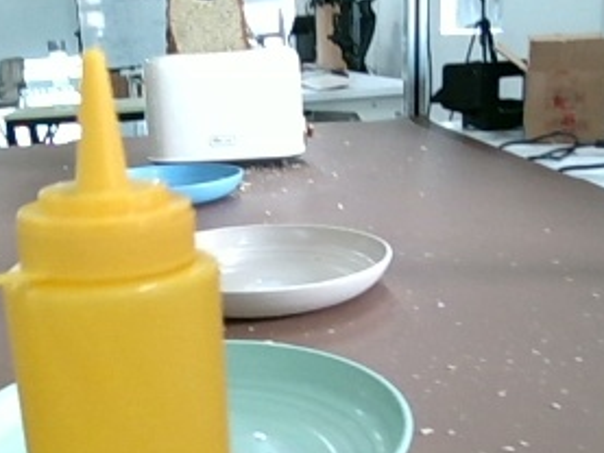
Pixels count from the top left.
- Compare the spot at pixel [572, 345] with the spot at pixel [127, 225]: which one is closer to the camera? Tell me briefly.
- It's the spot at pixel [127, 225].
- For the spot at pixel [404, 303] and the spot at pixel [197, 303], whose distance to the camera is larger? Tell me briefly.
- It's the spot at pixel [404, 303].
